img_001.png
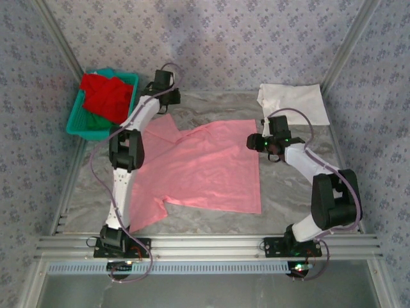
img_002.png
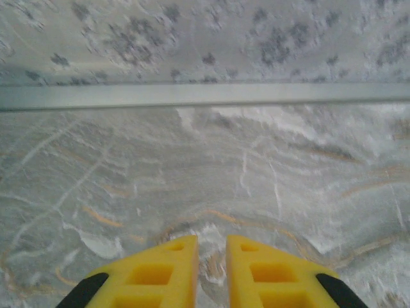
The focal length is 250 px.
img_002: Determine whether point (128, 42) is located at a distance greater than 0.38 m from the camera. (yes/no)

no

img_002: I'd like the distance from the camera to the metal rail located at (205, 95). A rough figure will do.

0.22 m

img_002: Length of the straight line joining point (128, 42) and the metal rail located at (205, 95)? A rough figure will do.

0.07 m

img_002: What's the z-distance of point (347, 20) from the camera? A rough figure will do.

0.18 m

